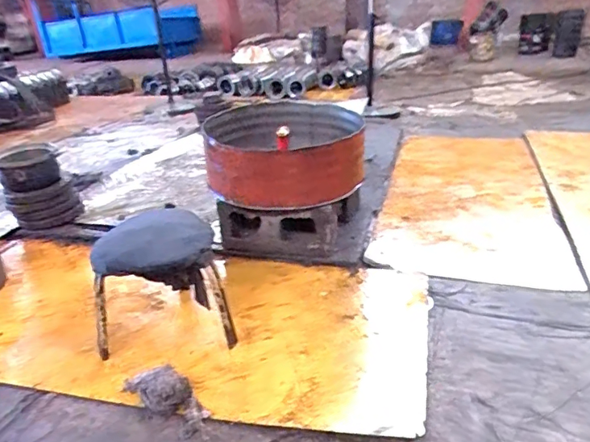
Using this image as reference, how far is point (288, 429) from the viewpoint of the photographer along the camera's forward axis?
3.187 feet

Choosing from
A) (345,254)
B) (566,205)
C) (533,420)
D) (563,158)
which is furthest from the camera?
(563,158)

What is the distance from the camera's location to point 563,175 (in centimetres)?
206.7

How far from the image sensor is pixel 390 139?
265.3 cm

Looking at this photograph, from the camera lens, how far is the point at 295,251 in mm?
1515

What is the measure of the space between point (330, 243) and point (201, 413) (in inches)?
26.62

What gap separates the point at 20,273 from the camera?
69.68 inches

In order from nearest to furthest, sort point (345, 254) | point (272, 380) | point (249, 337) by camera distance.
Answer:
point (272, 380), point (249, 337), point (345, 254)

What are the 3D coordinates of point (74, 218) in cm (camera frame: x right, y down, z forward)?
(-91.4, -0.8, 205.3)

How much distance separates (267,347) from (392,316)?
1.068ft

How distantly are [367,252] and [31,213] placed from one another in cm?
146.7

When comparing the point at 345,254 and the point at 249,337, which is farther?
the point at 345,254

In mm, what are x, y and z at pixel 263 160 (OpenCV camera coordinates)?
(-93, -176, 1447)

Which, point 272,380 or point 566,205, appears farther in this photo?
point 566,205

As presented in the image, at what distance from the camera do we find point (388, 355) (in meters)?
1.125

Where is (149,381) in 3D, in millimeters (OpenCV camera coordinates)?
(-314, 347, 1069)

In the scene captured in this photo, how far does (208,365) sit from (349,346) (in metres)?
0.336

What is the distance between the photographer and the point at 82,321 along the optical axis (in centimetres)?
135.1

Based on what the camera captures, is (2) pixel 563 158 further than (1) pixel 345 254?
Yes

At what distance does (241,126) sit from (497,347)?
1.157 m

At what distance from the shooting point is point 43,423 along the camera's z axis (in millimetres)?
1063

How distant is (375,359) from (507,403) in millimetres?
280

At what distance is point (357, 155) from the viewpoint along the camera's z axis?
146.5 cm
